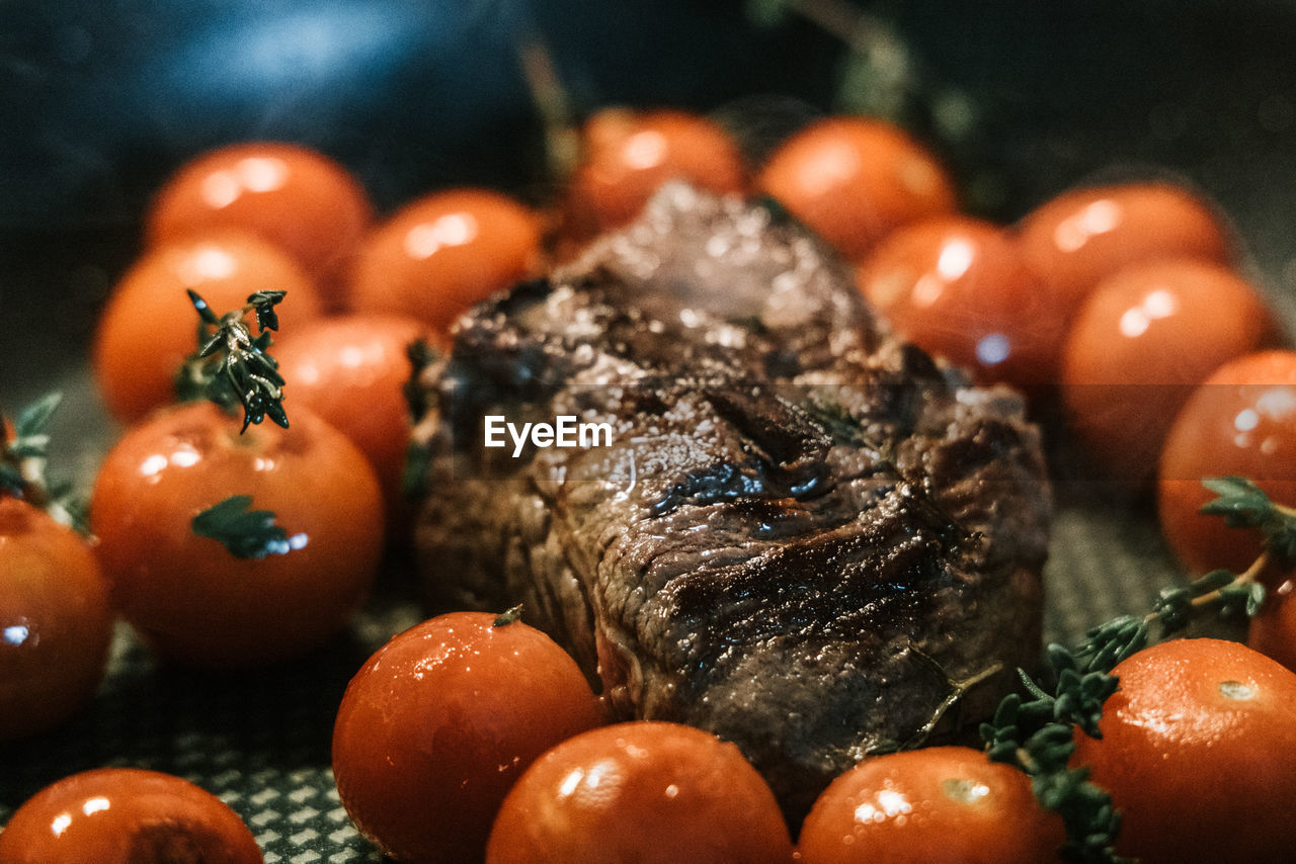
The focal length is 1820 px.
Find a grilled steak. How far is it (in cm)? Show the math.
Pixel: (739, 491)
Opposite edges: (459, 331), (1029, 662)
Span in pixels = √((1029 − 459)² + (662 − 331)²) = 659 px
Actual span ≈ 6.9 cm
Depth = focal length × actual span / span in pixels = 1820 × 6.9 / 659 = 19.1 cm
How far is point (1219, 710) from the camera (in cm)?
16.5
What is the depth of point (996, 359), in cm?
23.8
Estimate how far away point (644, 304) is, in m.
0.211
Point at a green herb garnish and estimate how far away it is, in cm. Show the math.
Pixel: (236, 360)
Opposite edges: (230, 313), (245, 429)
Span in pixels = √((245 − 230)² + (429 − 313)²) = 117 px
Actual span ≈ 1.2 cm
Depth = focal length × actual span / span in pixels = 1820 × 1.2 / 117 = 18.7 cm
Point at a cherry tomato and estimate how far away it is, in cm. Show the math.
Pixel: (207, 572)
Opposite edges: (92, 522), (380, 545)
Span in pixels = √((380 − 92)² + (545 − 522)²) = 289 px
Actual span ≈ 3.1 cm
Depth = focal length × actual span / span in pixels = 1820 × 3.1 / 289 = 19.5 cm
